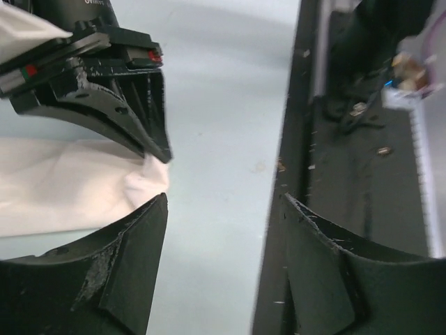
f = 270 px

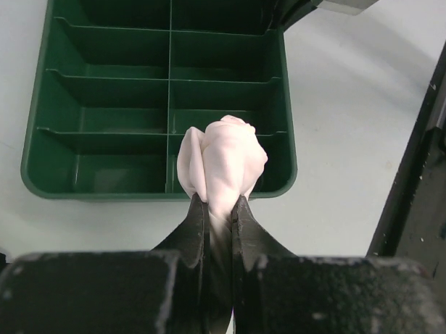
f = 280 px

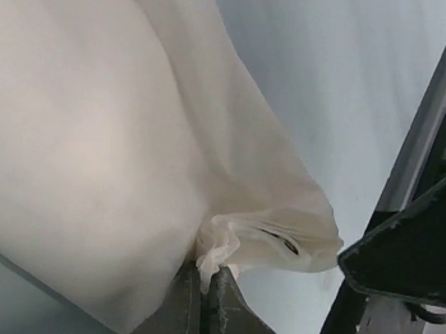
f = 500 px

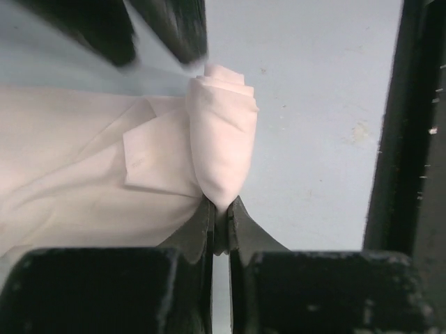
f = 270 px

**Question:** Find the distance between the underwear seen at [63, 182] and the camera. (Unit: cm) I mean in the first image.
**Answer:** 25.6 cm

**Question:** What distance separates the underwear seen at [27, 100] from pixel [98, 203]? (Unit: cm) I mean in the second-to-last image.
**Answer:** 3.0 cm

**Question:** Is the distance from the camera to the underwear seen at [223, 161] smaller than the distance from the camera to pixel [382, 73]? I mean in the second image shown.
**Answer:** yes

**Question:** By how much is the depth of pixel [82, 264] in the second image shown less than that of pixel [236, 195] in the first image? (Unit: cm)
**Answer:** 23.1 cm

